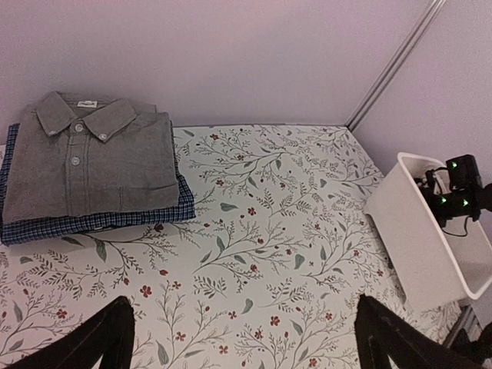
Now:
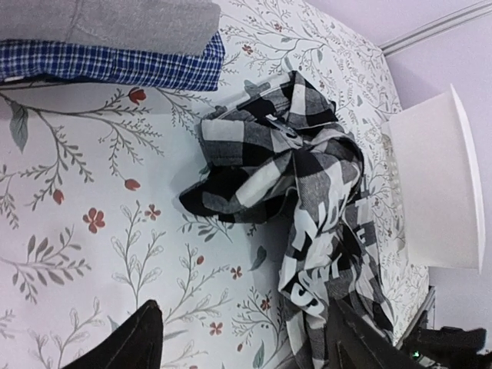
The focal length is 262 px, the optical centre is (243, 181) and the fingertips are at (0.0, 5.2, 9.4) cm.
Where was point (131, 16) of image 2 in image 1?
[142, 199]
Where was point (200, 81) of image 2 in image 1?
[184, 215]
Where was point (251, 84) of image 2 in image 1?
[225, 204]
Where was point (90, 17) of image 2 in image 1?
[126, 202]
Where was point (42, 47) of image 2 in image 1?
[109, 214]
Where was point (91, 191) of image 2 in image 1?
[142, 277]
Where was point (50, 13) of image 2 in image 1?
[111, 202]
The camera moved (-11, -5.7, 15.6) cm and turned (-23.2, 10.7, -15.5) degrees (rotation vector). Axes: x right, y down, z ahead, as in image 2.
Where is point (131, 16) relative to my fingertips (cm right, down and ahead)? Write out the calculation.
Same point in image 1: (142, 199)
Lens distortion: too large to triangulate
Depth by eye ≈ 10.0 cm
Right of the camera ≈ -5.4 cm
Down from the camera ≈ -7.8 cm
From the fingertips = (right, down, depth) − fingertips = (-5.4, -7.8, 10.0) − (0.0, 5.2, 9.4) = (-5.4, -13.0, 0.6) cm
If I closed now, would that point be between the fingertips? no
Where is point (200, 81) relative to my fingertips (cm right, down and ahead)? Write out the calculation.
Same point in image 1: (184, 215)
Lens distortion: small
Without the rotation = (184, 215) rotated by (23.2, -10.7, 15.5) degrees = (133, 80)
Parallax in x = 133 − 200 = -67 px
Pixels from centre = 133 − 243 = -110 px
Depth = (focal length × move right − pixels from centre × move ahead) ÷ parallax = (262 × (-11) − (-110) × 15.6) ÷ (-67) = (-2882 − (-1716)) ÷ (-67) = -1166 ÷ (-67) = 17.4 cm
Right of the camera ≈ -3.0 cm
Down from the camera ≈ -6.9 cm
From the fingertips = (right, down, depth) − fingertips = (-3.0, -6.9, 17.4) − (0.0, 5.2, 9.4) = (-3.0, -12.1, 8.0) cm
If I closed now, would that point be between the fingertips? no
